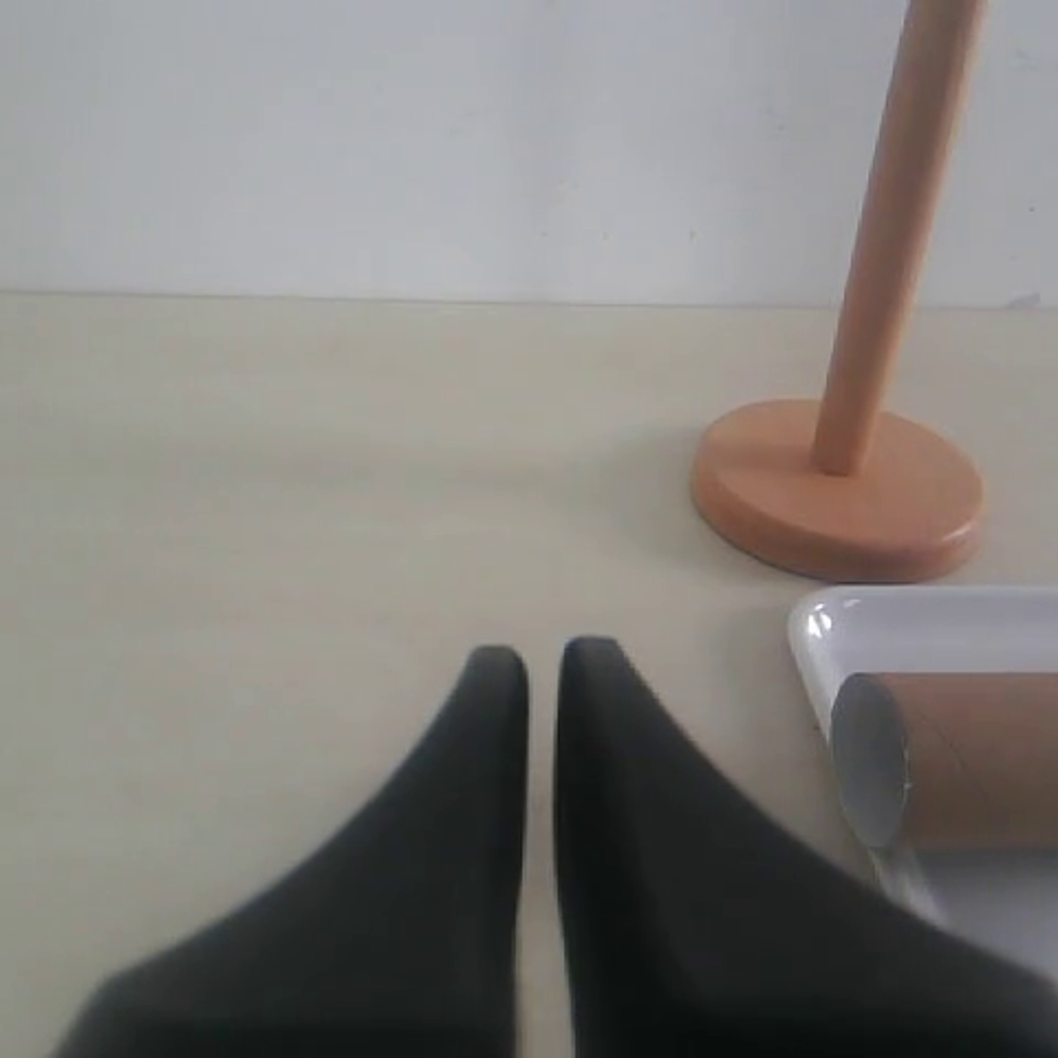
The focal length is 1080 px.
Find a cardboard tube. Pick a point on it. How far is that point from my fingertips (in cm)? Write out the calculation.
Where the fingertips would meet: pixel (557, 769), depth ≈ 12.0 cm
Cardboard tube: pixel (951, 759), depth ≈ 29.7 cm
Ahead = object depth − fingertip depth = 29.7 − 12.0 = 17.7 cm
Right of the fingertips ≈ 10.9 cm
Down from the fingertips ≈ 4.4 cm
Total distance = √(ahead² + right² + down²) = √(17.7² + 10.9² + 4.4²) = 21.2 cm
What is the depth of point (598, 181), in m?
0.643
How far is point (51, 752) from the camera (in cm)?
35.5
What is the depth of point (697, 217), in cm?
66.0
